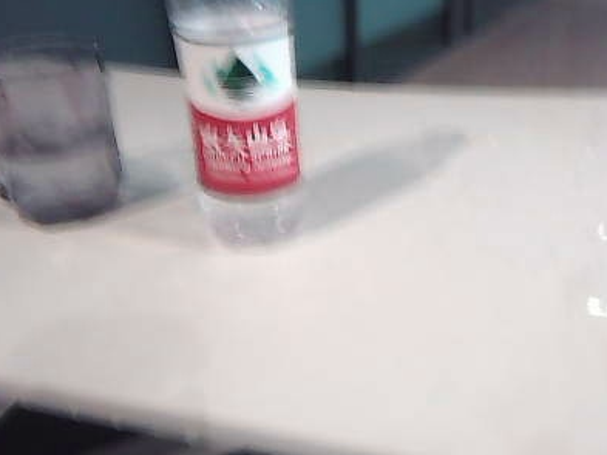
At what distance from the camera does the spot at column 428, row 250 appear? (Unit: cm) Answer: 40.8 centimeters
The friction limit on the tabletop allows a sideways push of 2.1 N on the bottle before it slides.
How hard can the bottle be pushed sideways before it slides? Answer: 2.1 N
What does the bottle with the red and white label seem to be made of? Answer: Clear plastic
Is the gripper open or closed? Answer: Can't tell; no gripper is clearly visible
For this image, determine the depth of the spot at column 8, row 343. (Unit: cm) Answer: 36.0 centimeters
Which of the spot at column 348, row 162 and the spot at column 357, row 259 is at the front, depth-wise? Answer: the spot at column 357, row 259
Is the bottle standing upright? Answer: Yes, the bottle is standing upright on the table.
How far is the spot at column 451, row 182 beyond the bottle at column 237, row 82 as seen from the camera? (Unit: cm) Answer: 12.4 centimeters
